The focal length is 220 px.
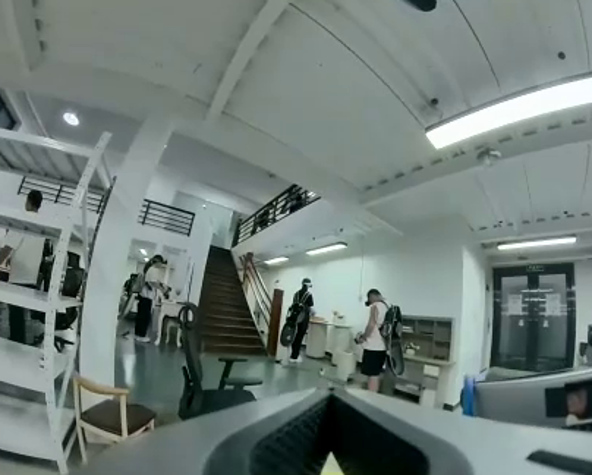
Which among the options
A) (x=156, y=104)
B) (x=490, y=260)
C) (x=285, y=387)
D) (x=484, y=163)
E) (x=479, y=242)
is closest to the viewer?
(x=484, y=163)

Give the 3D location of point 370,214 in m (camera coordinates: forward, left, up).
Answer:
(2.932, -0.999, 0.332)

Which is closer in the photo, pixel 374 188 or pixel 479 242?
pixel 374 188

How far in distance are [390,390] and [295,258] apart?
400.8cm

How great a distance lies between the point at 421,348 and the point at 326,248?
2.448 meters

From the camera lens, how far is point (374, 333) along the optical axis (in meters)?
2.270

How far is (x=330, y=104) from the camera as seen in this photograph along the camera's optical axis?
1739 millimetres

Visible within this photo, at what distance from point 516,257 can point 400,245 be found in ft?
9.619

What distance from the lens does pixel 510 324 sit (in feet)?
10.293

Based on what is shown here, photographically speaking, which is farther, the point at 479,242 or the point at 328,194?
the point at 479,242

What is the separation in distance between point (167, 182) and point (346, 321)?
6162 mm

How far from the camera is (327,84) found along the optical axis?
5.120ft

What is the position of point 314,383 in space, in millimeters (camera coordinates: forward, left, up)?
(2291, -186, -1759)

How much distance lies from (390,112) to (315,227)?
274.8 cm

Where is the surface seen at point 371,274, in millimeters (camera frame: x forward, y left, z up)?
(3744, -1347, -647)

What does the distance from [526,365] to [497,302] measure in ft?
5.065

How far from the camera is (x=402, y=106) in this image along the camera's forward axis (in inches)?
61.45

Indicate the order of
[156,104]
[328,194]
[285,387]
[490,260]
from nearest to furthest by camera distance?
[156,104] → [285,387] → [328,194] → [490,260]

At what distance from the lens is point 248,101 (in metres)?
1.834

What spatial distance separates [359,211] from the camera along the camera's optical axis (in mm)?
2914

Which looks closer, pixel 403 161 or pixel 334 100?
pixel 334 100

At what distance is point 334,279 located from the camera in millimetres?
4494

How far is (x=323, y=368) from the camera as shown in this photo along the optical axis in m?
2.943
